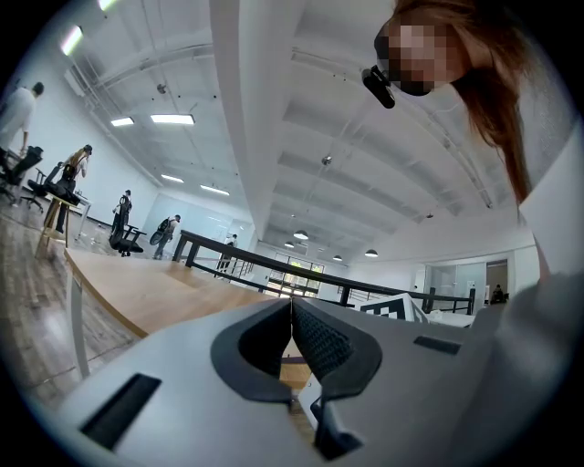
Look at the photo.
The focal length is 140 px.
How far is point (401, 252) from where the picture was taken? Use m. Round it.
5.04 m
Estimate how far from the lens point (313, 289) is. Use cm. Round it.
569 cm
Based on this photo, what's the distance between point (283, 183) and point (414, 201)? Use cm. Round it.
459 cm
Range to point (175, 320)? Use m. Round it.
0.28 m
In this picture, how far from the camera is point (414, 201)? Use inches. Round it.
142 in
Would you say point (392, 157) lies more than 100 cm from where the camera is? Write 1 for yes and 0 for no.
1
